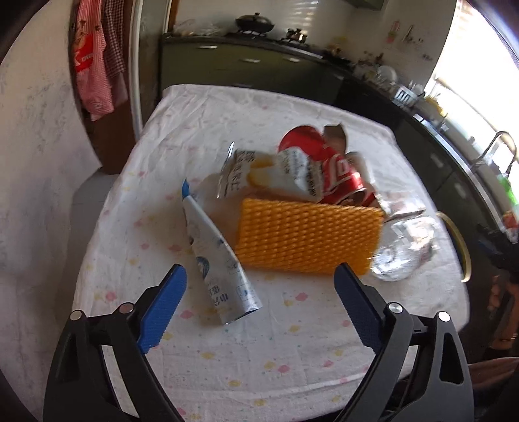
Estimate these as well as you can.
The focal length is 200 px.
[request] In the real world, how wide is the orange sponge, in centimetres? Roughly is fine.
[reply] 6 centimeters
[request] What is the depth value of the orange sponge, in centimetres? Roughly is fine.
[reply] 16 centimeters
